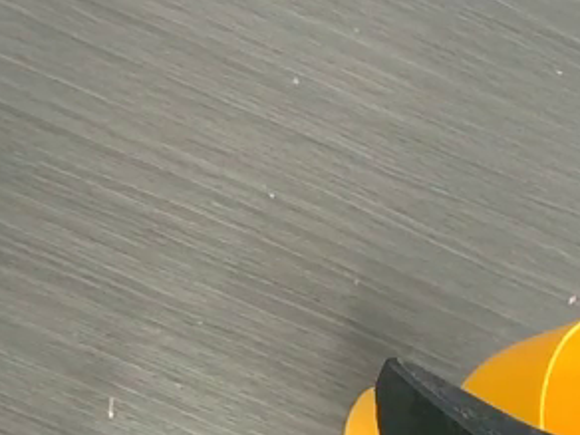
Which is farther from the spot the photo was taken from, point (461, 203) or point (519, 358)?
point (461, 203)
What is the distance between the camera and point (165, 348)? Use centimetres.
38.9 cm
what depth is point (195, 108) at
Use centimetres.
43.7 cm
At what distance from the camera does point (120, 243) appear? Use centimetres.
39.9 cm
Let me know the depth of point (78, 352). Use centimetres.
37.4 cm
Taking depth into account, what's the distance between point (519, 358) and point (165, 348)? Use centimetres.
17.5 cm
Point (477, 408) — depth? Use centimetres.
11.8 cm
